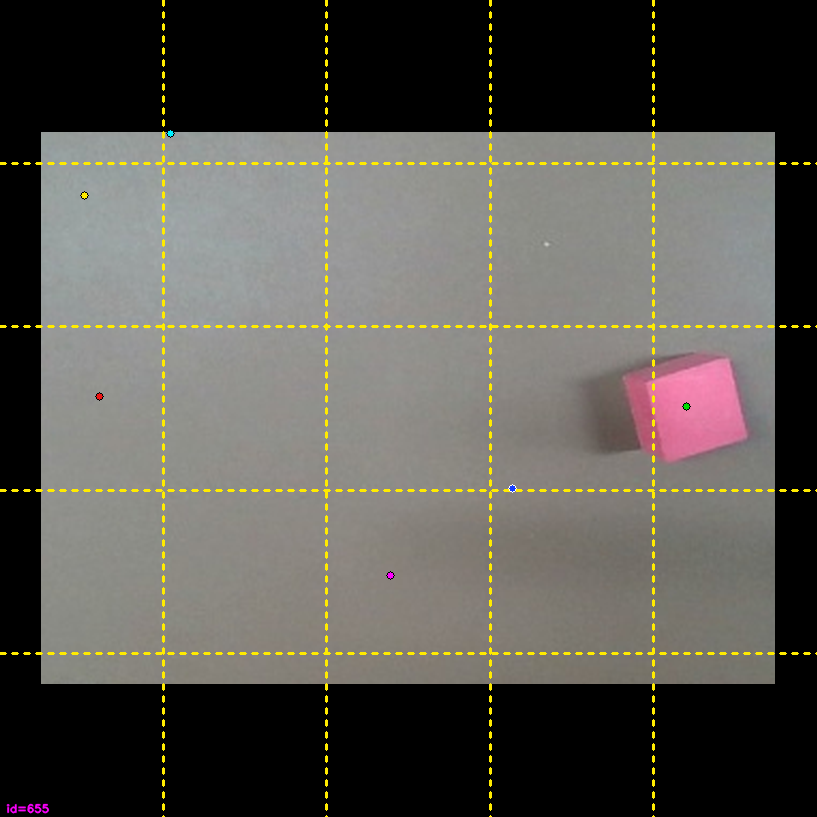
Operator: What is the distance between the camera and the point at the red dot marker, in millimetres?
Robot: About 628 mm
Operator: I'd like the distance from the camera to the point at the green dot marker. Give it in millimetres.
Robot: About 571 mm
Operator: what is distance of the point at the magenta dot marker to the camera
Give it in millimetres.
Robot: About 645 mm
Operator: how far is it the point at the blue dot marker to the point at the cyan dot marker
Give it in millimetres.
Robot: About 366 mm
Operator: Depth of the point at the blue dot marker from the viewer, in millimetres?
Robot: About 638 mm
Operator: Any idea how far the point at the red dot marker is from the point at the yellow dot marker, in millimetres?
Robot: About 149 mm
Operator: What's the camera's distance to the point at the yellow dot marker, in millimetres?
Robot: About 611 mm
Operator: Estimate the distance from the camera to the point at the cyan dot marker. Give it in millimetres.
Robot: About 607 mm
